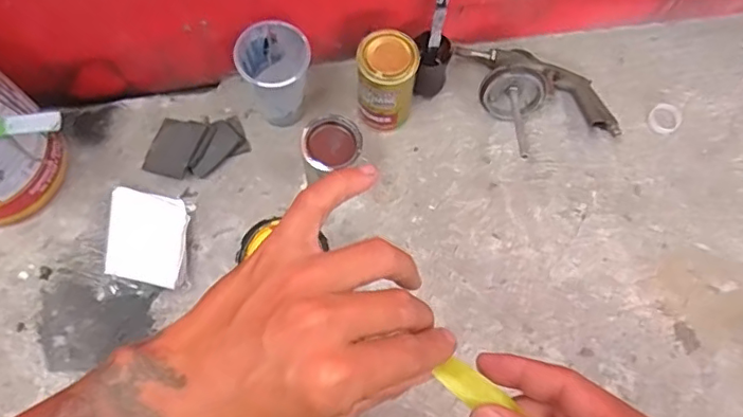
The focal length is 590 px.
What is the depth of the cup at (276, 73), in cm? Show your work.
Edge pixels: (271, 19), (272, 124)
Physical span ≈ 13.5 cm
Span in pixels = √((272 - 271)² + (124 - 19)²) = 105 px
Distance = focal length × physical span / span in pixels = 590 × 13.5 / 105 = 75.9 cm
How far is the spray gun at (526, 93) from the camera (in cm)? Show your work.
Edge pixels: (454, 47), (621, 133)
Physical span ≈ 25.2 cm
Span in pixels = √((621 - 454)² + (133 - 47)²) = 188 px
Distance = focal length × physical span / span in pixels = 590 × 25.2 / 188 = 79.1 cm
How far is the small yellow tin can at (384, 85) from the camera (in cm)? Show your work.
Edge pixels: (393, 29), (374, 128)
Physical span ≈ 12.9 cm
Span in pixels = √((393 - 374)² + (128 - 29)²) = 101 px
Distance = focal length × physical span / span in pixels = 590 × 12.9 / 101 = 75.4 cm
